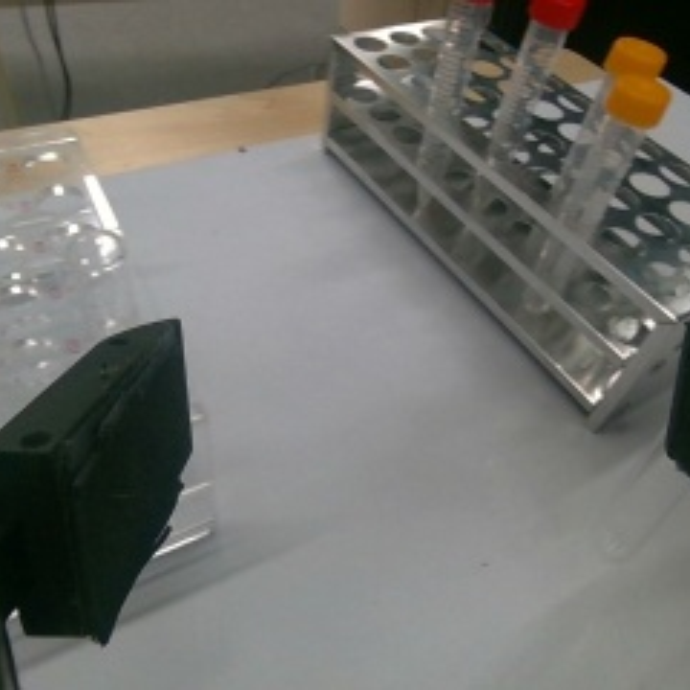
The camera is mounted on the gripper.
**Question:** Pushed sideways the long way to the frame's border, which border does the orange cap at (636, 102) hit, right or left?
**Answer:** left

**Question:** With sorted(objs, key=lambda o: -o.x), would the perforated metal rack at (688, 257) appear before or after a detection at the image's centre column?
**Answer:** before

